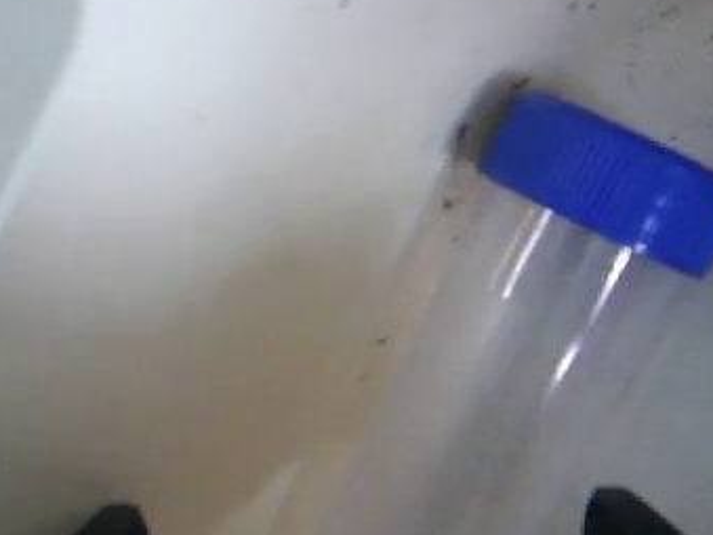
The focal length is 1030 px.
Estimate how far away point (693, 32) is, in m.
0.148
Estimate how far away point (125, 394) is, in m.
0.115
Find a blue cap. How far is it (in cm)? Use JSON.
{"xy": [608, 180], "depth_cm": 13.3}
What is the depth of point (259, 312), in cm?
13.0
